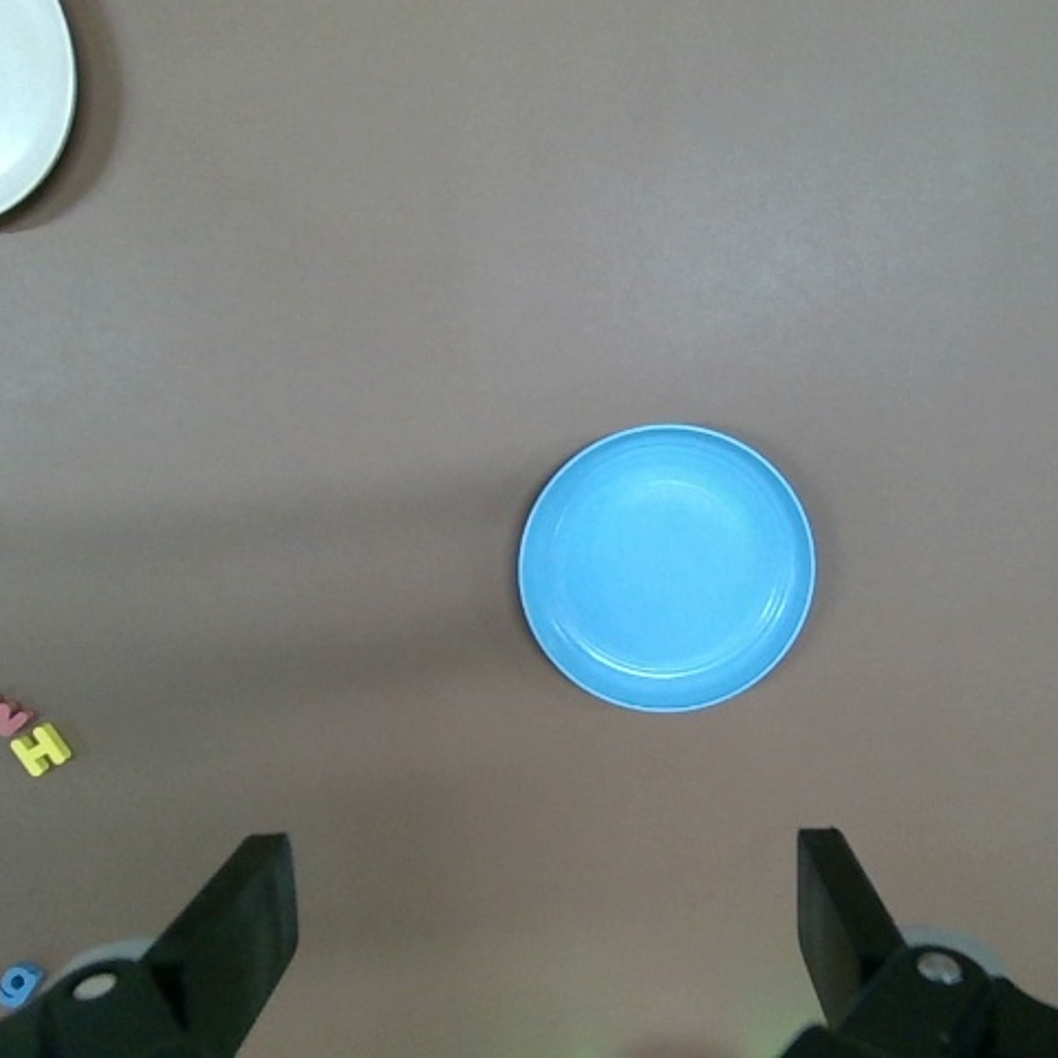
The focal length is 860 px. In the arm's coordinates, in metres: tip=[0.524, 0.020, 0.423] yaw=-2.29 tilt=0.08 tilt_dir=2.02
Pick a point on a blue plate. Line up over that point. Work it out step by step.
Blue plate: pixel (666, 571)
Where the gripper would land: (602, 501)
Gap right in the picture ≈ 0.043 m
Gap up in the picture ≈ -0.050 m
Picture right, in the arm's axes = (cos(yaw), sin(yaw)) = (cos(-2.29), sin(-2.29)) = (-0.659, -0.752)
Picture up, in the arm's axes = (-sin(yaw), cos(yaw)) = (0.752, -0.659)
Move = gap right · picture right + gap up · picture up = 0.043 · (-0.659, -0.752) + (-0.050) · (0.752, -0.659) = (-0.066, 0.001) m
Target = tip + move = (0.524, 0.020) + (-0.066, 0.001) = (0.458, 0.021) m
Length of the move = √((-0.066)² + 0.001²) = 0.066 m
Lined up to begin with (within 0.02 m)? 0.066 ≥ 0.02, so no
